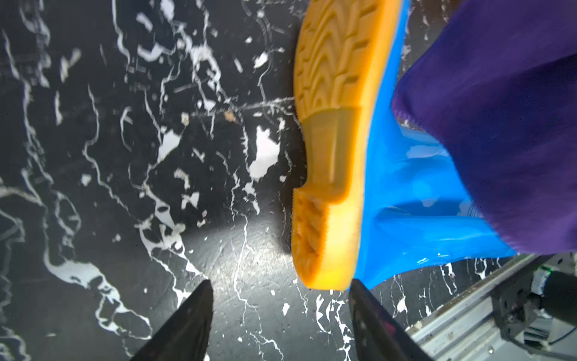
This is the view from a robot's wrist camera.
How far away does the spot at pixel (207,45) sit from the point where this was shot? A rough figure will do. 16 centimetres
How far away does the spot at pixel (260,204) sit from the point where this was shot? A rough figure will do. 17 centimetres
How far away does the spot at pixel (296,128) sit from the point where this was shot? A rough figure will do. 18 centimetres
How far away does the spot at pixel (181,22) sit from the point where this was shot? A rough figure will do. 15 centimetres
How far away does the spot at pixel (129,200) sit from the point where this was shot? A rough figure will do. 14 centimetres
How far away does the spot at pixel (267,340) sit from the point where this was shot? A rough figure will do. 18 centimetres
